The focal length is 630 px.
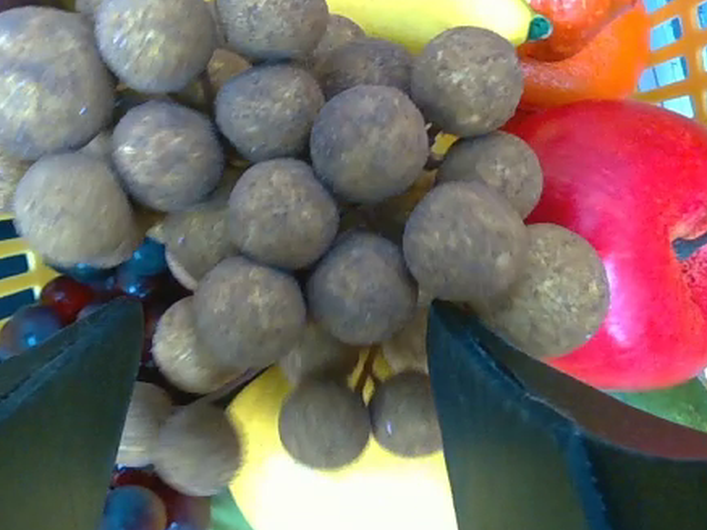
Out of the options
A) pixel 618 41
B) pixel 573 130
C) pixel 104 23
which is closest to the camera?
pixel 104 23

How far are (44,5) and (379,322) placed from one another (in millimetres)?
133

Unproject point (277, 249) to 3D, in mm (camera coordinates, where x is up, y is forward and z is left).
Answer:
(3, 116, 14)

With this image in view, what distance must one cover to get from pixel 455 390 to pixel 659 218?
7.0 centimetres

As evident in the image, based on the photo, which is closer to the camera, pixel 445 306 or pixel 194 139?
pixel 194 139

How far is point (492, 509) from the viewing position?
10.3 centimetres

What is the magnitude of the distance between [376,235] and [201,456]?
71 mm

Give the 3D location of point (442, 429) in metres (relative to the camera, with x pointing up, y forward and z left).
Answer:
(-0.035, 0.139, -0.019)

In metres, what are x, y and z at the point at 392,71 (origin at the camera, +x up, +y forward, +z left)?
(0.042, 0.136, -0.008)

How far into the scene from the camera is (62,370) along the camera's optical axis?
0.329 ft

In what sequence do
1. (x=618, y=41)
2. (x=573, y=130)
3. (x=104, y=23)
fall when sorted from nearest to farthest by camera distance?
(x=104, y=23), (x=573, y=130), (x=618, y=41)

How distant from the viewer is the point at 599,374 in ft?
0.539

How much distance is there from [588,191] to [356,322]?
72 millimetres

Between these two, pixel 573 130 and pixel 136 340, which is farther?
pixel 573 130

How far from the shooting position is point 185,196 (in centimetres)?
12.1

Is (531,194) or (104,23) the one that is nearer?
(104,23)

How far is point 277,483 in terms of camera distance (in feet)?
0.602

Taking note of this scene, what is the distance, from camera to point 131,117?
0.378ft

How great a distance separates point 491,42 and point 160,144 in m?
0.068

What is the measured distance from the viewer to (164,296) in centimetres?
21.5

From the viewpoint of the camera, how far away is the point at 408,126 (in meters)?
0.114

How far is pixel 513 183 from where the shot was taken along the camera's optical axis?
130 mm

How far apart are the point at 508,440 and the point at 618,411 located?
16mm
